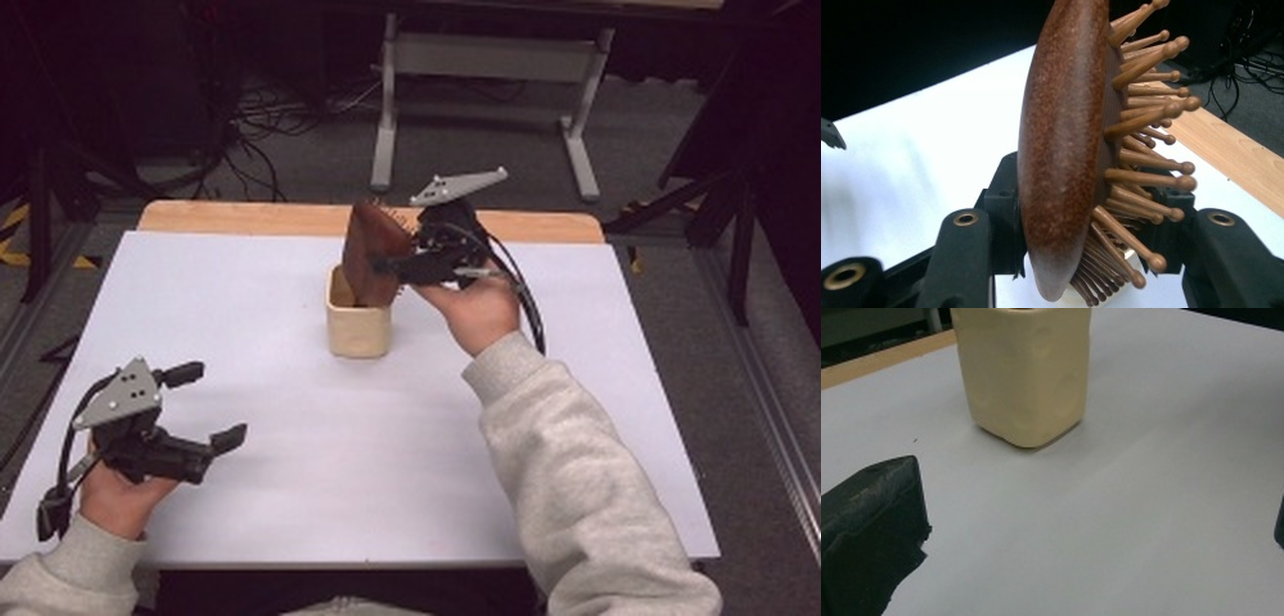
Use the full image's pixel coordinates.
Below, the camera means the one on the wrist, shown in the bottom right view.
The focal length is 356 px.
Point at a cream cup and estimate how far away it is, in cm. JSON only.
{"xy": [1024, 361], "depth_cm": 23.5}
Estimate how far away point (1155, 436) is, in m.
0.313
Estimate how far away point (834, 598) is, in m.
0.058
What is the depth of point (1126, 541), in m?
0.224
